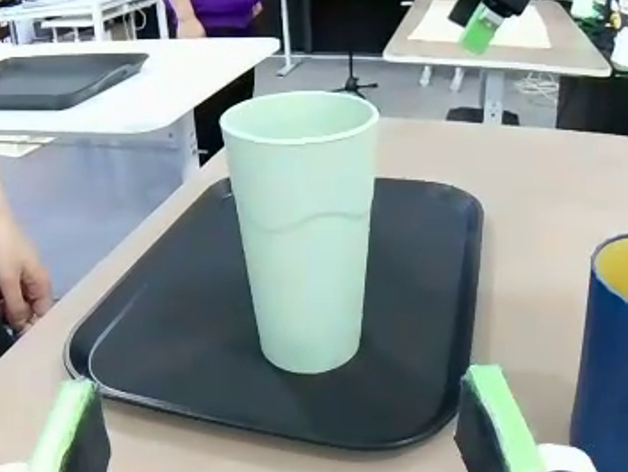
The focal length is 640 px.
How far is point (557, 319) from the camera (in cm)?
43.0
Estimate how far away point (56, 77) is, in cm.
111.9
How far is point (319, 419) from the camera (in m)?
0.361
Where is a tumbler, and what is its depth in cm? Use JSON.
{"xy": [301, 228], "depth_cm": 34.3}
